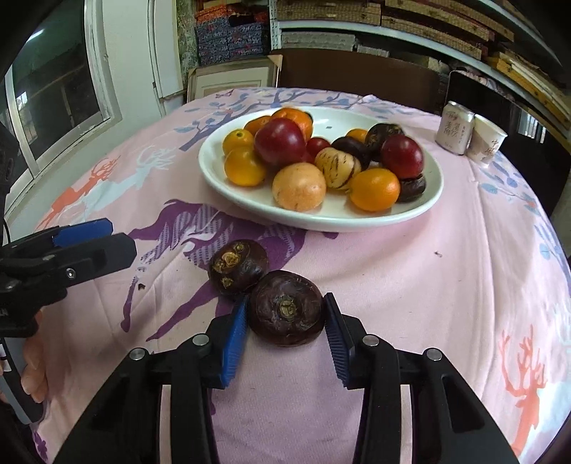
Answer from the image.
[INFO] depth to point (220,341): 7.7 cm
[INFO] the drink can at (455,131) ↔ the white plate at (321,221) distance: 34.8 cm
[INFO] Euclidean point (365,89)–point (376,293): 111.3 cm
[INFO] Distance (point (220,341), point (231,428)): 6.1 cm
